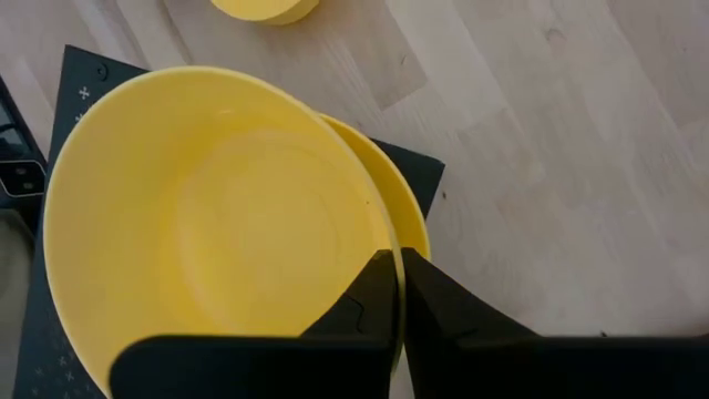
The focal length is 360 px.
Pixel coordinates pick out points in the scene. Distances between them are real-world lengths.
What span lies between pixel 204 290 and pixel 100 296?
38 mm

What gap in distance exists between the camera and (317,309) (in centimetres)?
14.5

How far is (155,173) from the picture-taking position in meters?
0.138

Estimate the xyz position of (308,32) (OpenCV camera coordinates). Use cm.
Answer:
(-4.5, -15.9, 33.2)

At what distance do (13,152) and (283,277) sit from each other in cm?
46.1

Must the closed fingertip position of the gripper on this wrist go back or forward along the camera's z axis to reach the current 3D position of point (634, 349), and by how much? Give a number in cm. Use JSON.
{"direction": "back", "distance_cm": 7.5}

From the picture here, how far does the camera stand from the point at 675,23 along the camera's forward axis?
0.838ft

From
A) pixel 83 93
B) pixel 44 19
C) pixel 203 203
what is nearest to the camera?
pixel 203 203

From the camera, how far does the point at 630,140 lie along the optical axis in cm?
27.0

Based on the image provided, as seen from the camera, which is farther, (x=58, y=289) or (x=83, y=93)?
(x=83, y=93)

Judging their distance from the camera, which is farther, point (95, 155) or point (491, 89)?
point (491, 89)

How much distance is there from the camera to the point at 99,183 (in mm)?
125

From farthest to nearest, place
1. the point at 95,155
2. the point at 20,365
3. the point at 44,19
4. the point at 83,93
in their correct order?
the point at 44,19 → the point at 20,365 → the point at 83,93 → the point at 95,155

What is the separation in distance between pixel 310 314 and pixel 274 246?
0.104ft

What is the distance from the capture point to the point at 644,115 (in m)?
0.266

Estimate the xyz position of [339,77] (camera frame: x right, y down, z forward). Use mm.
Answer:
(-15, -116, 328)

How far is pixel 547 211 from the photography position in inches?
11.45

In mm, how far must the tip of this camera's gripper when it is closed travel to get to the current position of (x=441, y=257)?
222

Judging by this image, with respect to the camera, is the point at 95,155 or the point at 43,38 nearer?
the point at 95,155

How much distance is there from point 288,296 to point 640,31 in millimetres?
314

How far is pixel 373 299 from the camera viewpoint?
2.79 inches

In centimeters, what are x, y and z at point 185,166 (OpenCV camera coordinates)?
(-7.0, -1.5, 14.5)

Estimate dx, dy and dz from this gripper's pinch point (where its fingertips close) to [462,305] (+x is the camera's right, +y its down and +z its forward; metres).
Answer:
(0.010, 0.001, -0.041)

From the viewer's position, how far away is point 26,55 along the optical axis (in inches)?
17.11

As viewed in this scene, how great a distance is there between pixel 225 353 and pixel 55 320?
0.296 m

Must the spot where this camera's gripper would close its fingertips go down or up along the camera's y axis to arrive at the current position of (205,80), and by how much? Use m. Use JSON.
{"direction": "up", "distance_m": 0.056}

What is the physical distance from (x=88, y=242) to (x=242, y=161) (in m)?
0.062
